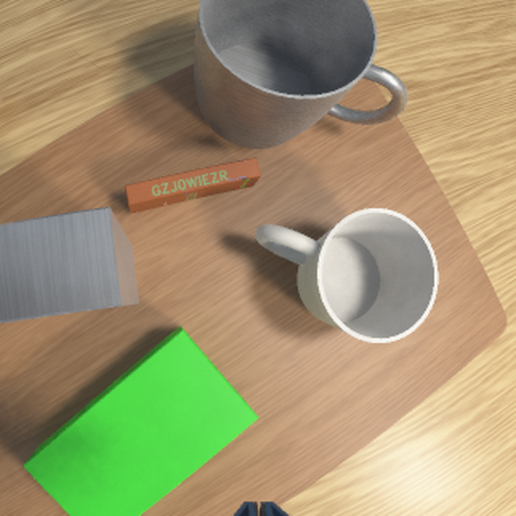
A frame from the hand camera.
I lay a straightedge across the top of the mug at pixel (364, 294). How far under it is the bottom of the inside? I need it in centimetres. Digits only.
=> 6.3
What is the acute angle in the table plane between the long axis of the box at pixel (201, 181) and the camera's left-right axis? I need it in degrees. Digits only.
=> 14
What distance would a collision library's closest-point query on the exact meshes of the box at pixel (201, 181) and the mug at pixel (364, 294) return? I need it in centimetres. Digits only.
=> 3.2
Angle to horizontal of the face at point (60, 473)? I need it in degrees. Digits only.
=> 0
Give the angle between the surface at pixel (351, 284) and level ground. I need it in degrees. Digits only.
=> 0
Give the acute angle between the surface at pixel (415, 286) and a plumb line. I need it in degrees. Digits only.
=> 6
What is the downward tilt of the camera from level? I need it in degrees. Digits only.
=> 78
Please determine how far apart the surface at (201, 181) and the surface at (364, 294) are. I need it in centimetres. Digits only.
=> 13.7
